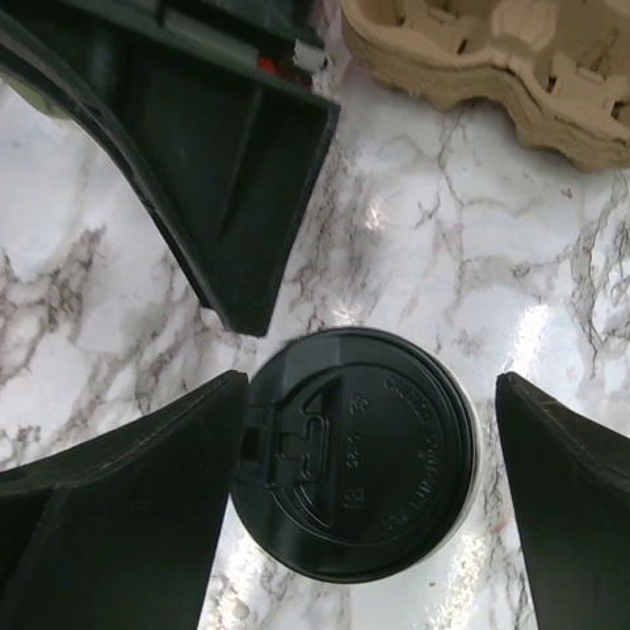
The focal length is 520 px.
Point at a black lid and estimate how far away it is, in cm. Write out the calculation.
Pixel: (357, 460)
Opposite edges: (336, 582), (378, 331)
Apparent size = √((378 − 336)² + (582 − 331)²) = 254 px
True size ≈ 8.5 cm
Depth = focal length × true size / apparent size = 520 × 8.5 / 254 = 17.4 cm
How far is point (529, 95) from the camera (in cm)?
29.4
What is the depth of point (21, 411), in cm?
28.2
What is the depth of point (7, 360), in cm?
28.9
